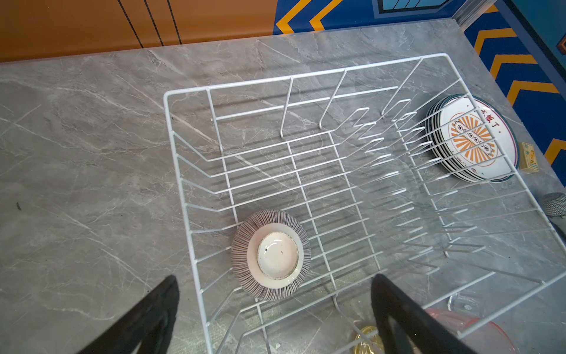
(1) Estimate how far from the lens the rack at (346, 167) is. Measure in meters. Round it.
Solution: Roughly 0.37 metres
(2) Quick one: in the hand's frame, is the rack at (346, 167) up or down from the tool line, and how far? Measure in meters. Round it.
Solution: Down: 0.07 metres
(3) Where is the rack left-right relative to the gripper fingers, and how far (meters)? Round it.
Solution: Right: 0.14 metres
